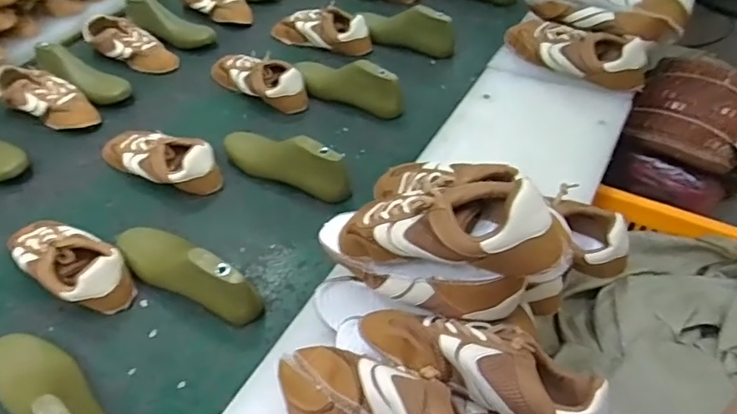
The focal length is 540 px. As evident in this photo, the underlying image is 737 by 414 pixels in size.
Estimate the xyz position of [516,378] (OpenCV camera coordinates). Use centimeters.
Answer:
(12.0, 14.0, 44.5)

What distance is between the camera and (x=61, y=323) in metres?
0.67

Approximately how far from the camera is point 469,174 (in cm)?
63.2

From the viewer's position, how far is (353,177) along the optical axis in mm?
855

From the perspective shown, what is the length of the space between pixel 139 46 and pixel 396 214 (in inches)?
32.90

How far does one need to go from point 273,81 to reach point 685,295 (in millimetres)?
762

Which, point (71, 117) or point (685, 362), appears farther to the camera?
point (71, 117)

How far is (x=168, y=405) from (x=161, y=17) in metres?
0.84

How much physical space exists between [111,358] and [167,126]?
46.2 centimetres

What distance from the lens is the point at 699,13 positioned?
2.25 metres

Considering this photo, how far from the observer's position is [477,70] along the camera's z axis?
3.347ft

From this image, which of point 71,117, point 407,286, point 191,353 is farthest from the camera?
point 71,117

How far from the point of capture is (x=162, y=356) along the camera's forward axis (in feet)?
2.11

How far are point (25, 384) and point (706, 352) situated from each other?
84.6cm

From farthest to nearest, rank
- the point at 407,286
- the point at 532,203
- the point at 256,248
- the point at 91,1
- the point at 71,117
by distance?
the point at 91,1 > the point at 71,117 > the point at 256,248 > the point at 407,286 > the point at 532,203

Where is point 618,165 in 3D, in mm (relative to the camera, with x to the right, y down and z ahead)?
(514, -85, 1138)

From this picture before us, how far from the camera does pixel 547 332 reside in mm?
798

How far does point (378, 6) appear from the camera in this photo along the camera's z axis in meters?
1.29

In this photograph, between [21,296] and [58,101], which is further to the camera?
[58,101]

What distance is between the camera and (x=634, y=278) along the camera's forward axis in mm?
818

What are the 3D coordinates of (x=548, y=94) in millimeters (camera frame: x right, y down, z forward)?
(289, -180, 883)

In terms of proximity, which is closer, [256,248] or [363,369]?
[363,369]

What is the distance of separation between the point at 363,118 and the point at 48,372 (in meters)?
0.60
